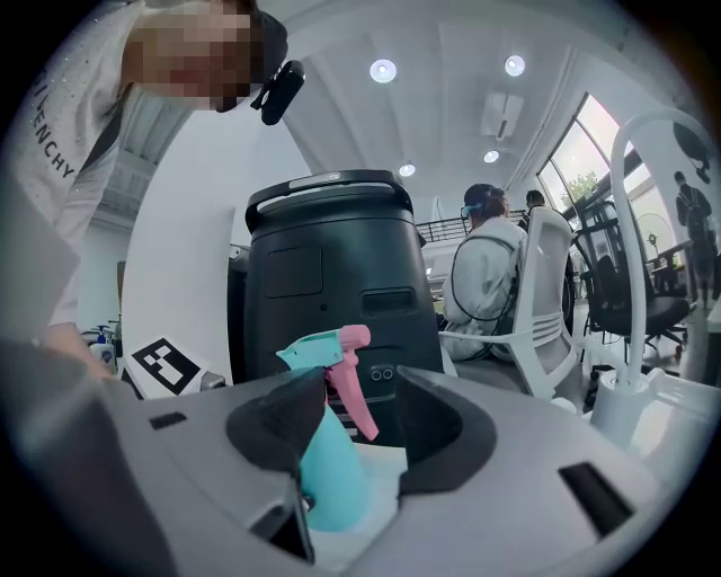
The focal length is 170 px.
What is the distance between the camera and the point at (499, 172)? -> Its depth is about 391.5cm.
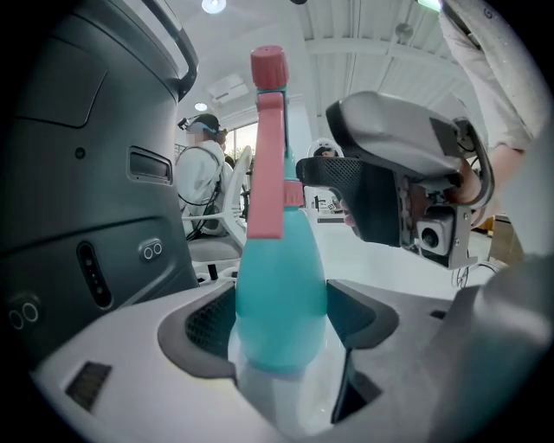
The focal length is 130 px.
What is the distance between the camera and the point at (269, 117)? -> Its depth is about 8.7cm.
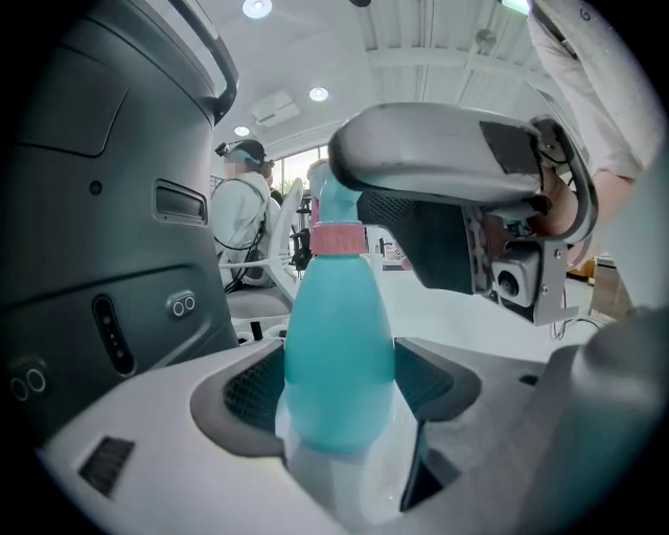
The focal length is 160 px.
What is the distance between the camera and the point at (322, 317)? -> Its depth is about 8.6cm.
